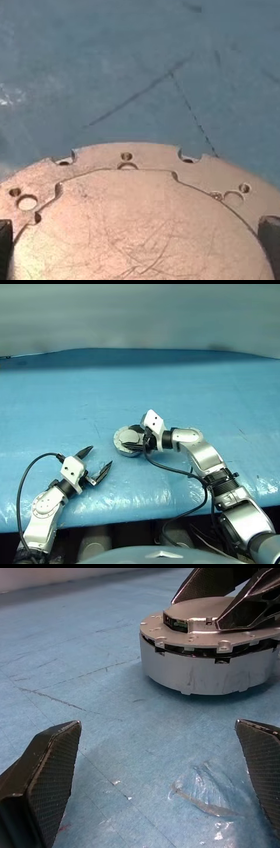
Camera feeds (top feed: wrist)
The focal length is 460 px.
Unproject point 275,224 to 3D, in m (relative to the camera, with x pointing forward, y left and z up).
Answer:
(0.100, -0.029, -0.018)

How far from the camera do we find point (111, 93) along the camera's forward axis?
0.209 metres

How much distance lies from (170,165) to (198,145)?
0.214ft

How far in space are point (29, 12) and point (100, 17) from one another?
3.9 centimetres

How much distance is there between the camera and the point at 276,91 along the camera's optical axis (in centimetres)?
21.0

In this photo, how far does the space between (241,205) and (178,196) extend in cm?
1.6

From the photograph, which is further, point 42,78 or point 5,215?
point 42,78

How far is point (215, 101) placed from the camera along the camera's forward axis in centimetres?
20.6

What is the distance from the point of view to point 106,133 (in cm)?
19.0

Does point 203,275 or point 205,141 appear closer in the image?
point 203,275

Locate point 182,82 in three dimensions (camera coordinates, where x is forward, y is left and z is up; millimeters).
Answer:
(215, -18, 25)

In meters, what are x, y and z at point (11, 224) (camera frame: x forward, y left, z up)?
(0.101, 0.029, -0.019)

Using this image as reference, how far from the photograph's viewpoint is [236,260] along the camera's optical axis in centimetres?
9.8

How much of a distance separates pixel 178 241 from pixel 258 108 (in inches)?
4.55

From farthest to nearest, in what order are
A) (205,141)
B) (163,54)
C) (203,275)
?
(163,54), (205,141), (203,275)

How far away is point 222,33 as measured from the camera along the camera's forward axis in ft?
0.796

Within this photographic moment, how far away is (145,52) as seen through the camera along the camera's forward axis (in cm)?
23.1

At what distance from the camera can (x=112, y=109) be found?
201mm

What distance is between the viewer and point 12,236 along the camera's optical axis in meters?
0.100

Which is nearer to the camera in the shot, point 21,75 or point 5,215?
point 5,215

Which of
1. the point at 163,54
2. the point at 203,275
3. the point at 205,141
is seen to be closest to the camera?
the point at 203,275

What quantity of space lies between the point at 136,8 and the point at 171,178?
0.165 m

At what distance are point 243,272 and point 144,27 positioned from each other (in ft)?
0.570
